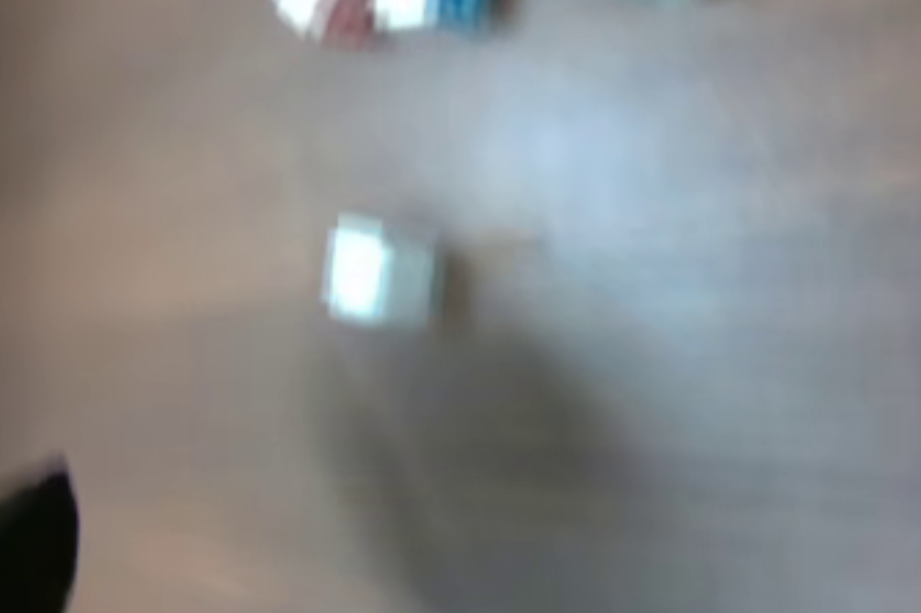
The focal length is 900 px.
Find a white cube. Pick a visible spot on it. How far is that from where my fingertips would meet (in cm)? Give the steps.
Where the fingertips would meet: at (503, 520), depth ≈ 9.5 cm
White cube: at (383, 265), depth ≈ 33.8 cm
Ahead = object depth - fingertip depth = 33.8 - 9.5 = 24.3 cm
Right of the fingertips ≈ -4.6 cm
Down from the fingertips ≈ -0.7 cm
Distance = √(ahead² + right² + down²) = √(24.3² + (-4.6)² + (-0.7)²) = 24.7 cm
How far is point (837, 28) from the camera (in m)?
0.253
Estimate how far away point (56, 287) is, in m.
0.632
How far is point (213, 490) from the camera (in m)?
0.464
